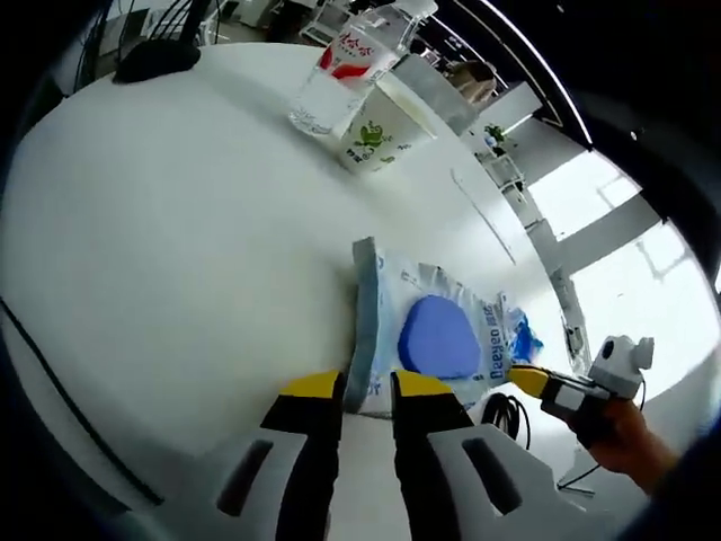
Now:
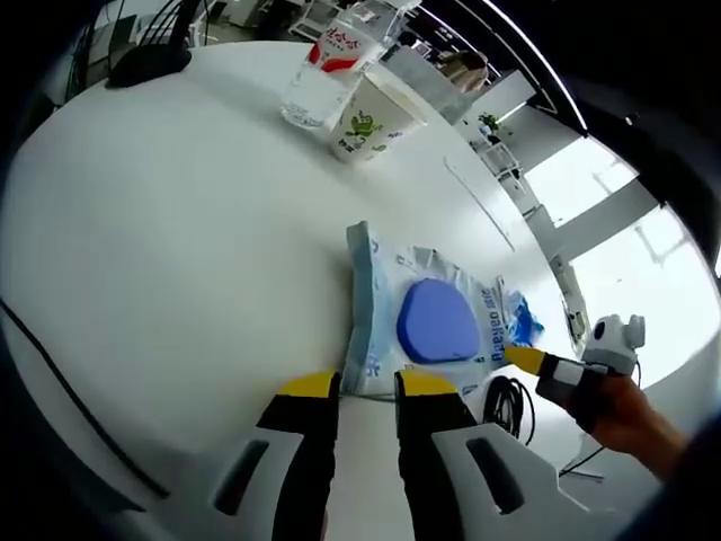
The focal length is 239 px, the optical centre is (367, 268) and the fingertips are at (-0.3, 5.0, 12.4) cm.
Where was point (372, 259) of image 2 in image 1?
[378, 276]
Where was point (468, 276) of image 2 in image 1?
[470, 294]
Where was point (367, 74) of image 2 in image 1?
[379, 83]
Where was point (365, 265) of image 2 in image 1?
[371, 281]
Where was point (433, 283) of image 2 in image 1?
[436, 300]
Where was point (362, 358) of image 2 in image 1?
[364, 376]
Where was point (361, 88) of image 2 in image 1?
[371, 97]
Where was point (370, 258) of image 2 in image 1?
[376, 275]
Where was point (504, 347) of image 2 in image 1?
[504, 366]
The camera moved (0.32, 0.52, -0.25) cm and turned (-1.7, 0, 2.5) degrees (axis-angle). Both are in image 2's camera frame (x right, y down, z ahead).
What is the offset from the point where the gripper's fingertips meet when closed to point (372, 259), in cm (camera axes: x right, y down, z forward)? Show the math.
Same point in image 1: (378, 276)
Lens distortion: small
Without the rotation = (378, 276) rotated by (1.7, 0, -2.5) degrees = (378, 268)
Parallax in y = 268 - 259 = 9 px, too small to triangulate
Estimated depth ≈ 15.1 cm
Right of the camera = (x - centre x) · depth / focal length = (372 - 367) · 15.1 / 239 = 0.3 cm
Down from the camera = (y - centre y) · depth / focal length = (259 - 268) · 15.1 / 239 = -0.6 cm
From the fingertips = (right, down, depth) - fingertips = (0.3, -0.6, 15.1) - (-0.3, 5.0, 12.4) = (0.6, -5.6, 2.7) cm
Is that point where the fingertips would close? no
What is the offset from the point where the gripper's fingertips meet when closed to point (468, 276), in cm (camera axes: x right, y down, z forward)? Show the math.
Same point in image 1: (470, 294)
Lens distortion: small
Without the rotation = (470, 294) rotated by (1.7, 0, -2.5) degrees = (471, 282)
Parallax in y = 282 - 276 = 6 px, too small to triangulate
Estimated depth ≈ 24.9 cm
Right of the camera ≈ 11.2 cm
Down from the camera ≈ 0.9 cm
From the fingertips = (right, down, depth) - fingertips = (11.2, 0.9, 24.9) - (-0.3, 5.0, 12.4) = (11.5, -4.1, 12.5) cm
Is that point where the fingertips would close? no
